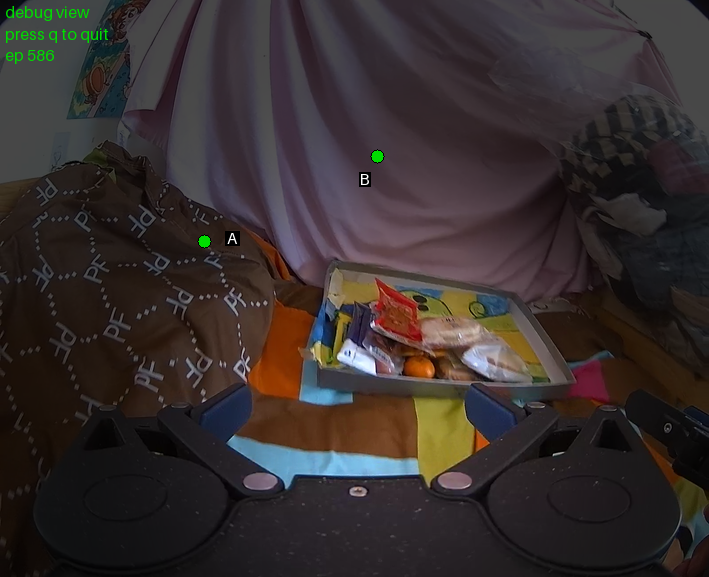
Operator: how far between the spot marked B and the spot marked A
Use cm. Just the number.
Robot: 31.5
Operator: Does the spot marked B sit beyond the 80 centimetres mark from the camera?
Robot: No
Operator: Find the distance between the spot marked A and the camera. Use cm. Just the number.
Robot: 36.2
